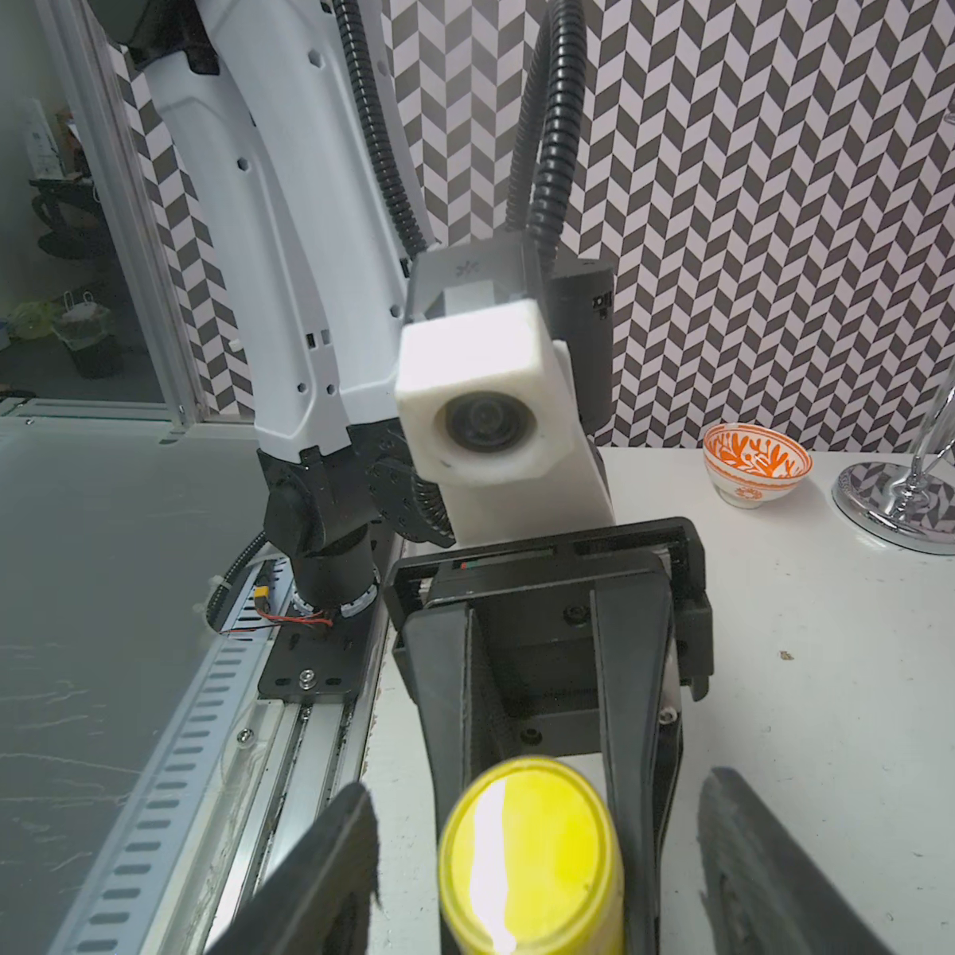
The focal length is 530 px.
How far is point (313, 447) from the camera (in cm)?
33.2
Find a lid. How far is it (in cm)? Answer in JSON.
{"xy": [528, 843], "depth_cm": 9.3}
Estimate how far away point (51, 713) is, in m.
0.358
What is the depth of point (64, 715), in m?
0.357
